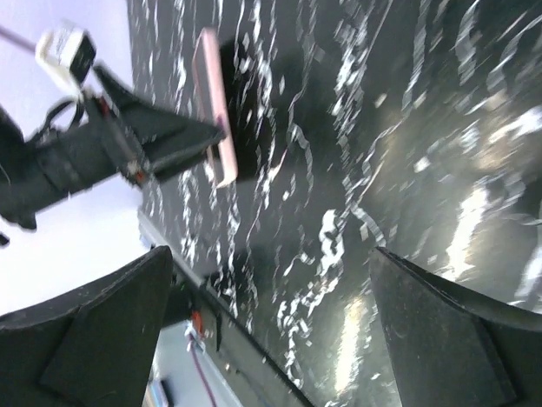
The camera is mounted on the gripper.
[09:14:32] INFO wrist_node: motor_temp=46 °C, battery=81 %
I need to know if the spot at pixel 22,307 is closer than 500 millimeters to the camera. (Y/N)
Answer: N
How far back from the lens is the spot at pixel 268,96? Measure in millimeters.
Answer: 306 millimeters
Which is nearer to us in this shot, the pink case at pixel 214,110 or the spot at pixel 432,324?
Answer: The spot at pixel 432,324
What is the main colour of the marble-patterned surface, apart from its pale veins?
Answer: Black
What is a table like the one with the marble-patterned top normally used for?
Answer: It is normally used for putting things on, such as when eating or working.
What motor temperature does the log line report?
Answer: The log line reports a motor temperature of 46 °C.
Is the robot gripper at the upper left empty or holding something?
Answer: It is holding a thin pink object.
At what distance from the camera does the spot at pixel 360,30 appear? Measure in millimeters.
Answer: 217 millimeters
